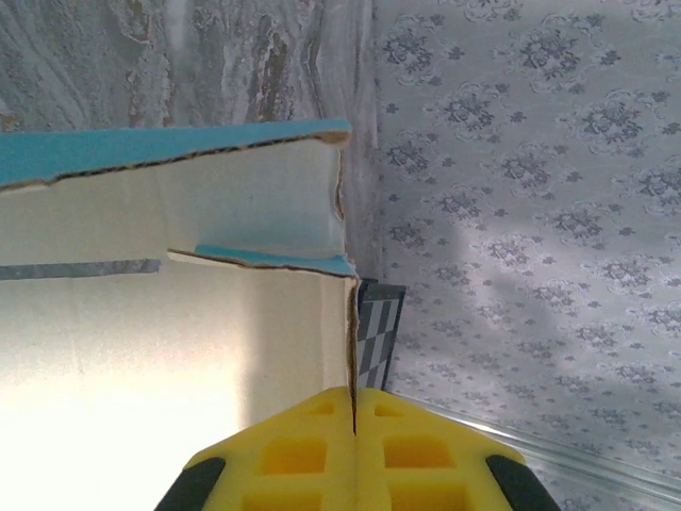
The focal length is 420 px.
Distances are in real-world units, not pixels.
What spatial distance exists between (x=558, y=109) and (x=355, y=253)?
0.821 ft

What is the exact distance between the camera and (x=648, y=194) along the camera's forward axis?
410 millimetres

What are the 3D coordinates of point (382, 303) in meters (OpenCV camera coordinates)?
(0.041, 0.054, 0.472)

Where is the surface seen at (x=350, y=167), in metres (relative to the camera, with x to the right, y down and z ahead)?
(0.005, -0.088, 0.414)

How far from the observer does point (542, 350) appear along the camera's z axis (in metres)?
0.609

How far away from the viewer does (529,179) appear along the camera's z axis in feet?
1.471

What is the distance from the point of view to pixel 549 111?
0.397m

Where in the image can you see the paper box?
[214, 352]

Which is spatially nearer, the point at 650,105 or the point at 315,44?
the point at 315,44

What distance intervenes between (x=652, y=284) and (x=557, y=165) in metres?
0.190

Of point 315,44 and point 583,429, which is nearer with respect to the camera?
point 315,44

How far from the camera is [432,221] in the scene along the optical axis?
0.533m

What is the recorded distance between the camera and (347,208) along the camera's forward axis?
0.428m

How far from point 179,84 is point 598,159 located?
39.0 centimetres

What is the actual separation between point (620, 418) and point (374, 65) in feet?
2.076

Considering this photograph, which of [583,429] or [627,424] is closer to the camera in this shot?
[627,424]

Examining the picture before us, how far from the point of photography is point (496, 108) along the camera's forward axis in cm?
41.3

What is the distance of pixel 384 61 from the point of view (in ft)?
1.392
